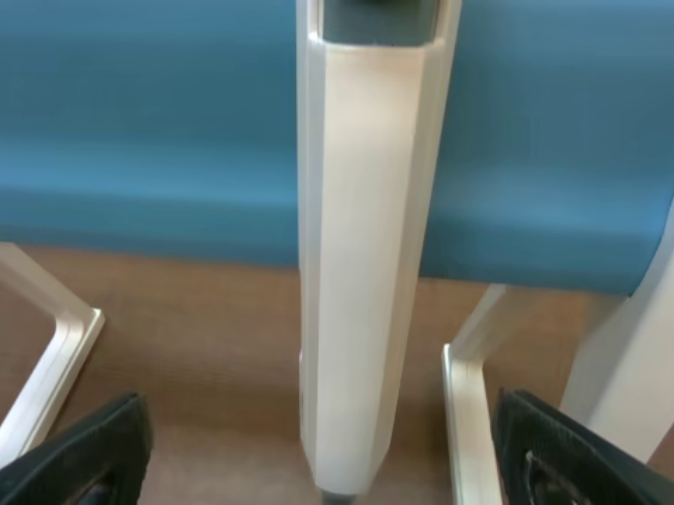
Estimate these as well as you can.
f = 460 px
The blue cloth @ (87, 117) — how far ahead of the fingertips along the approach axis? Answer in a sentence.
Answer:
Along where the gripper points, the separation between its tips and the blue cloth @ (87, 117) is 1.8 inches.
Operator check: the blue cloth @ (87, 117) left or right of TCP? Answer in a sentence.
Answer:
To center on the blue cloth @ (87, 117), the arm must translate left.
